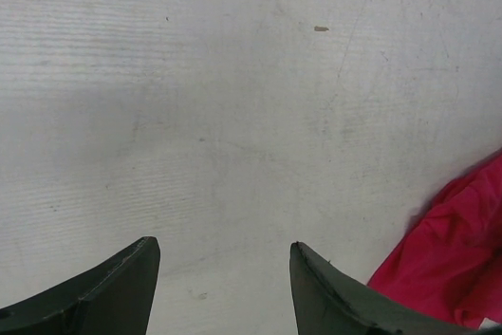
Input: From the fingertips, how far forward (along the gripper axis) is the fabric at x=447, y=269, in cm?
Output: Still 11.6 cm.
